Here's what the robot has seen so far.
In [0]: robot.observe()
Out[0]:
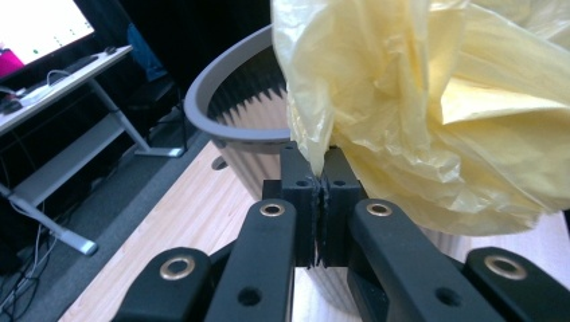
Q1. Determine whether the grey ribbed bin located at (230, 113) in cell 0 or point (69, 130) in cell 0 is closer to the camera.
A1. grey ribbed bin located at (230, 113) in cell 0

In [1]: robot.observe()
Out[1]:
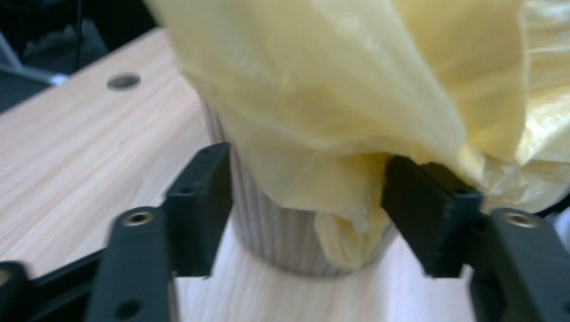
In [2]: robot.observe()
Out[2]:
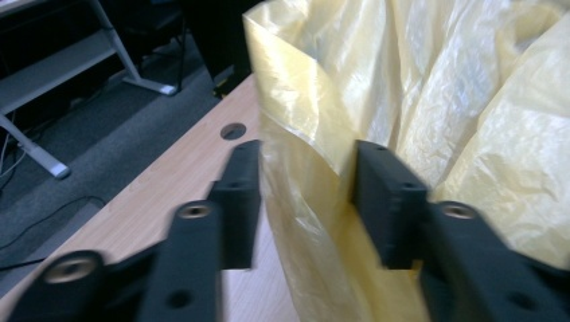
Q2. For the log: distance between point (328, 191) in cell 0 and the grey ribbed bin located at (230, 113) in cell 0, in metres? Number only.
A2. 0.188

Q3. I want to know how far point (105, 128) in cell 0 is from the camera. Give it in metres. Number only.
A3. 1.989

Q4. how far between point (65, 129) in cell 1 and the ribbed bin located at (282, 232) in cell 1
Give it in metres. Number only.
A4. 0.333

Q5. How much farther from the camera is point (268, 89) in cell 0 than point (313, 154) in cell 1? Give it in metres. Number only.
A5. 0.195

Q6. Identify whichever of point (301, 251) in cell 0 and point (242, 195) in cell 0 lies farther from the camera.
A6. point (242, 195) in cell 0

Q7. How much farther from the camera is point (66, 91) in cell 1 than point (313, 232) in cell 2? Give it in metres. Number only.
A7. 0.329

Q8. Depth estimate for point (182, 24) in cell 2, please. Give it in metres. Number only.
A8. 1.858

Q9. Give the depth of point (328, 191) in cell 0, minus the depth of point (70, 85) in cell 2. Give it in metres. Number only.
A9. -1.763

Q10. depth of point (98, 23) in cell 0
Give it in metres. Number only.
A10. 1.989

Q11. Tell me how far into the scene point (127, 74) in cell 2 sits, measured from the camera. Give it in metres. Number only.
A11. 2.127

